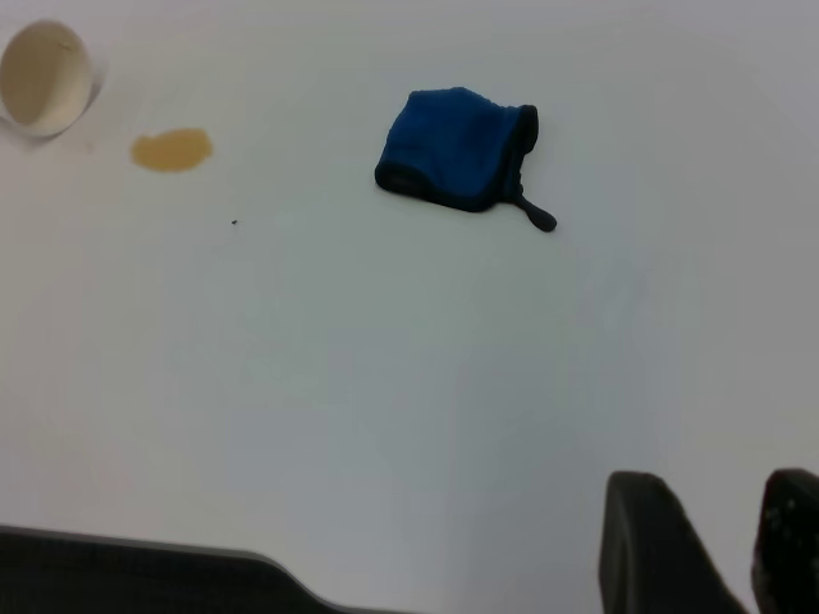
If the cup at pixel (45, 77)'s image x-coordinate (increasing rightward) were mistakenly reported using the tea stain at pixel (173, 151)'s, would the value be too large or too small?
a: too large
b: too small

a

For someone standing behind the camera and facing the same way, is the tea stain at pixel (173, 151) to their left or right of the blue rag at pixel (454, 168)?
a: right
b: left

b

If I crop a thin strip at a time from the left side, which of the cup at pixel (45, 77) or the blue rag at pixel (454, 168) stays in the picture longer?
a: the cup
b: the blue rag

b

